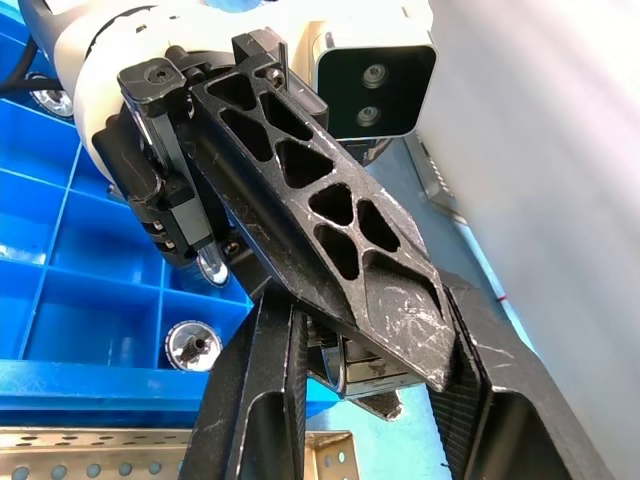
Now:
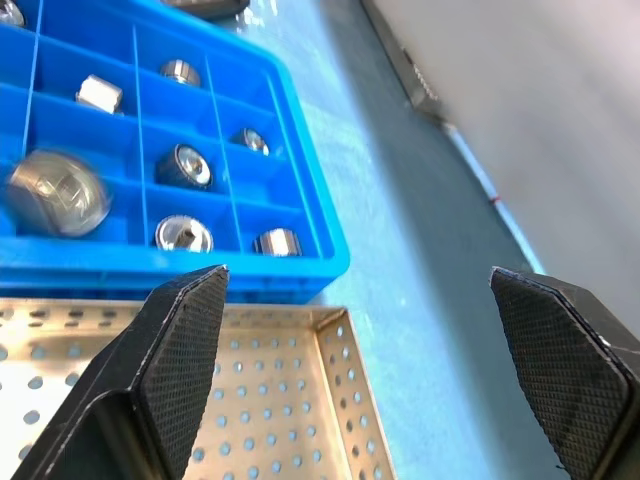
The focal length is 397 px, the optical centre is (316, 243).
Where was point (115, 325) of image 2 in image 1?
[111, 443]
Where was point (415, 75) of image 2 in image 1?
[431, 168]
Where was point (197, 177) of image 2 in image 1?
[214, 277]
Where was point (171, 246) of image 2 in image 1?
[179, 353]
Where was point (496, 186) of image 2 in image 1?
[503, 284]
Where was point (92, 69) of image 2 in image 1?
hidden
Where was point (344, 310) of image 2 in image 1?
[348, 434]
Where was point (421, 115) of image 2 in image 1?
[434, 206]
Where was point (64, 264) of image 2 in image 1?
[70, 393]
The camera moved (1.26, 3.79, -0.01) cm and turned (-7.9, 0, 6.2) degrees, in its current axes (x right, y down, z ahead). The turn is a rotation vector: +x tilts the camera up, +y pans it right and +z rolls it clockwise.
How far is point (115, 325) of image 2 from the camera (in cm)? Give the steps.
Same point in image 1: (111, 443)
Lens distortion: small
Corrected for the turn = (111, 443) rotated by (7.9, 0, -6.2) degrees = (142, 398)
Shift in y = 398 - 325 = 73 px
Pixels from centre = 398 - 243 = 155 px
Depth = (focal length * move down - pixels from centre * move ahead) / shift = (397 * 3.79 - 155 * (-0.01)) / 73 = (1504.63 - (-1.55)) / 73 = 1506.18 / 73 = 20.6 cm
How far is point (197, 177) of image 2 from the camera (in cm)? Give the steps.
Same point in image 1: (214, 277)
Lens distortion: small
Corrected for the turn = (214, 277) rotated by (7.9, 0, -6.2) degrees = (216, 233)
Shift in y = 233 - 177 = 56 px
Pixels from centre = 233 - 243 = -10 px
Depth = (focal length * move down - pixels from centre * move ahead) / shift = (397 * 3.79 - (-10) * (-0.01)) / 56 = (1504.63 - 0.1) / 56 = 1504.53 / 56 = 26.9 cm
